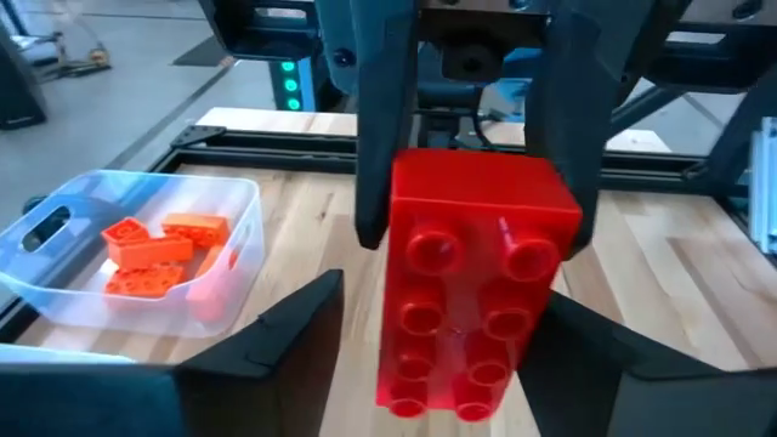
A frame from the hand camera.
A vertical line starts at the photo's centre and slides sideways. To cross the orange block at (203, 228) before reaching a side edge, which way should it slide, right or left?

left

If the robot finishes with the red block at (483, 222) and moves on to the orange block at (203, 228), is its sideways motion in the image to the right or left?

left

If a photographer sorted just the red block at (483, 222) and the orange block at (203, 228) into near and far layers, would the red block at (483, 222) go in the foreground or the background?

the foreground

